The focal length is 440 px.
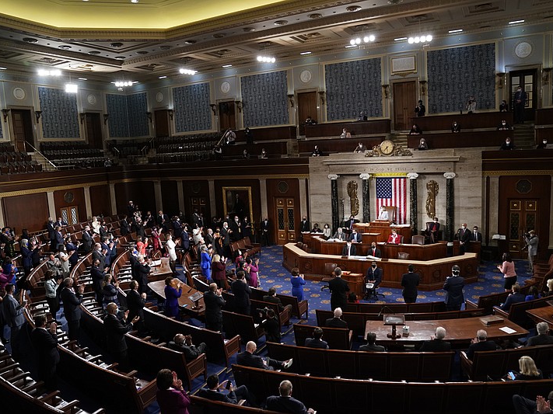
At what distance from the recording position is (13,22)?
14963 mm

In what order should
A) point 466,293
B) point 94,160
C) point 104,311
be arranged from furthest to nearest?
1. point 94,160
2. point 466,293
3. point 104,311

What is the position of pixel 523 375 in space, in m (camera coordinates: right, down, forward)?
(3.19, 2.19, 5.66)

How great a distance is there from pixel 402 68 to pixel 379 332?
14.4 m

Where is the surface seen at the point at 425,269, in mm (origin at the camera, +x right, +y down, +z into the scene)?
(4205, 1751, 12343)

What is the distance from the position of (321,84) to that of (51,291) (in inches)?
592

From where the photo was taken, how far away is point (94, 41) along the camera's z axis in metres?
17.2

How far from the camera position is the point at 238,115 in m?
23.2

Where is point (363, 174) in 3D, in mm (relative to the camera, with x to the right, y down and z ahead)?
(3336, -1251, 16806)

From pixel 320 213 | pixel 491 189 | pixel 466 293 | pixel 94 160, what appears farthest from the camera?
pixel 94 160

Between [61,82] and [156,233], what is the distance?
13015 millimetres

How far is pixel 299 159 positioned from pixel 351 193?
2716mm

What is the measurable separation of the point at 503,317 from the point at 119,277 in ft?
32.5

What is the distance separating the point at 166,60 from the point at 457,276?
669 inches

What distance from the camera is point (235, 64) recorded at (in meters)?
22.5

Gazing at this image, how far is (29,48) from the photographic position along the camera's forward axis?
17.5 m

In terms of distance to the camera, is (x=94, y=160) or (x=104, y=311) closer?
(x=104, y=311)

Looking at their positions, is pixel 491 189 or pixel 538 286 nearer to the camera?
pixel 538 286

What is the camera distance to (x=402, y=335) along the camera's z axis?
7.44 m

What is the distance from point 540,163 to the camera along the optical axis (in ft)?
47.0

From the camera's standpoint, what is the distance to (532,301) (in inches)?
337

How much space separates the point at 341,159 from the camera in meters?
17.2

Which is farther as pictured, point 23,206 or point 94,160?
point 94,160
